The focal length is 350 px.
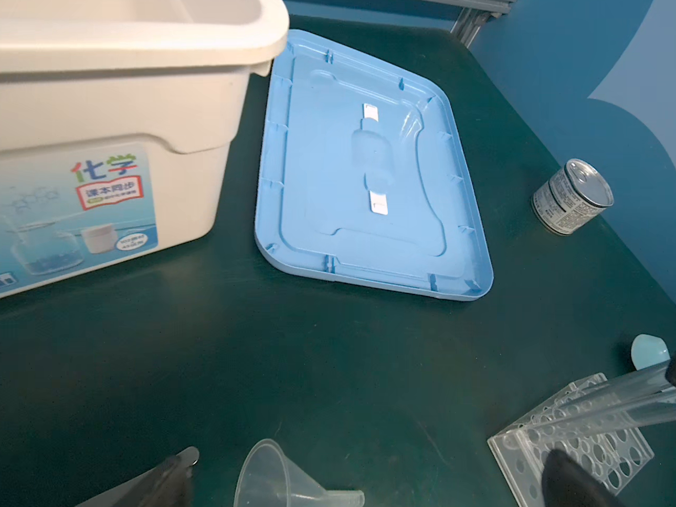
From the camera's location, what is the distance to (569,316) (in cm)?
38.7

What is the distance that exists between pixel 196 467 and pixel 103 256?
0.14 metres

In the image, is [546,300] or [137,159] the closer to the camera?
[137,159]

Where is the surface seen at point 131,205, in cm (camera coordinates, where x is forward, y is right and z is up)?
(21.0, -11.5, 2.4)

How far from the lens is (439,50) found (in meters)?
0.61

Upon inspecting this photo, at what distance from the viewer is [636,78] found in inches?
19.73

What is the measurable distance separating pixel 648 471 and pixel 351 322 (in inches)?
12.89

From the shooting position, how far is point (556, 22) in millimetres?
574

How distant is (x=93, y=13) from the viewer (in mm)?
292

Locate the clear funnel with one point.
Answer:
[282, 495]

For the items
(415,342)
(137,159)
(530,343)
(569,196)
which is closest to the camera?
(137,159)

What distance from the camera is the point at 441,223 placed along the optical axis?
0.39 m

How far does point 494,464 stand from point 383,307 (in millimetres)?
149

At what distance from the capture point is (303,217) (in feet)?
1.07

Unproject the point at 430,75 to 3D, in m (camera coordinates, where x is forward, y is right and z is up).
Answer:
(0.556, 0.147, 0.258)

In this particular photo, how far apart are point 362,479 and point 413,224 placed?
0.748 ft

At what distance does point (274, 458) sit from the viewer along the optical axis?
230 mm

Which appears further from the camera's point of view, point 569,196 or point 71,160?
point 569,196
